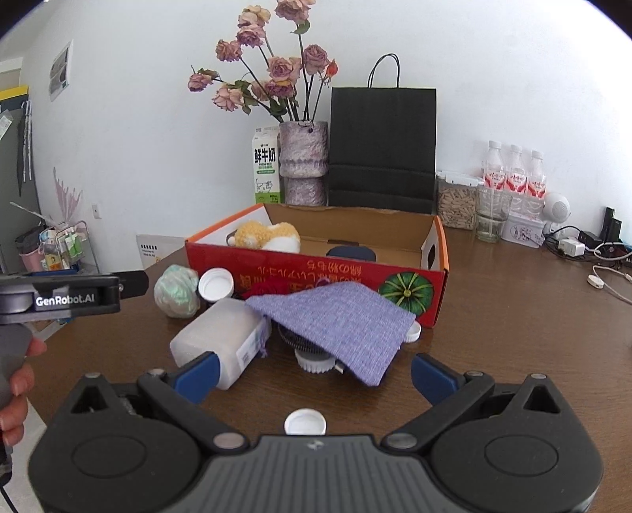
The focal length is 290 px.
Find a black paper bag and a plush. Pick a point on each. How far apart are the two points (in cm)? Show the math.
Black paper bag: pixel (382, 145), depth ≈ 61.4 cm
Plush: pixel (281, 237), depth ≈ 42.8 cm
Offset in the image plane ≈ 32.7 cm
Depth offset = 61.4 - 42.8 = 18.6 cm
Total distance = √(offset in the image plane² + depth offset²) = √(32.7² + 18.6²) = 37.6 cm
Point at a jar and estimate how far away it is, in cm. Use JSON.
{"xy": [457, 189], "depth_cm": 59.6}
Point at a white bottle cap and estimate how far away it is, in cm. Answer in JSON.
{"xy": [308, 423], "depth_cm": 20.4}
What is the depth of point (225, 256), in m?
0.353
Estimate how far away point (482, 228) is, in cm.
56.9
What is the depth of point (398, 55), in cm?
57.0
